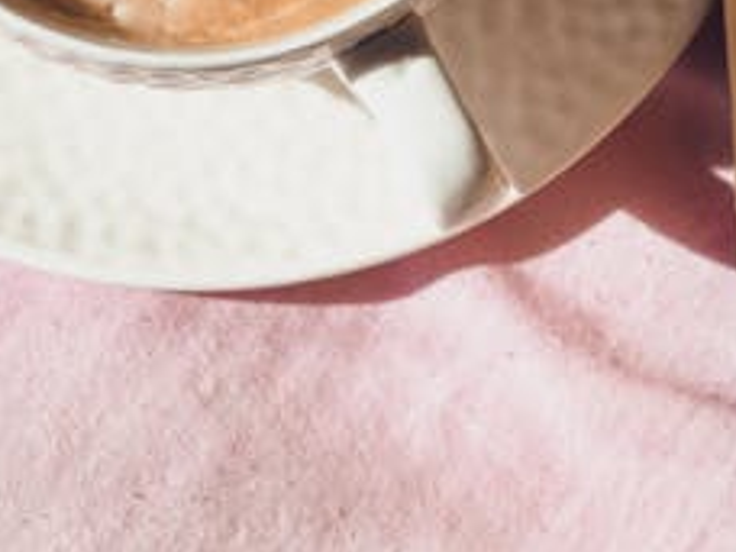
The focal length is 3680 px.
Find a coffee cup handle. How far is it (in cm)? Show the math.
Position in the image: (424, 121)
Opposite edges: (366, 37), (482, 208)
Size in pixels = sqrt((482 - 366)^2 + (208 - 37)^2) = 207 px
Actual size: about 2.4 cm
Distance = focal length * actual size / size in pixels = 3680 * 2.4 / 207 = 42.7 cm
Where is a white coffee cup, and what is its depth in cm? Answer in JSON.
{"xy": [347, 30], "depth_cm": 42.8}
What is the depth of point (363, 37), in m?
0.43
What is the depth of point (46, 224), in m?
0.46
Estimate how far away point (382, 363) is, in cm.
49.2
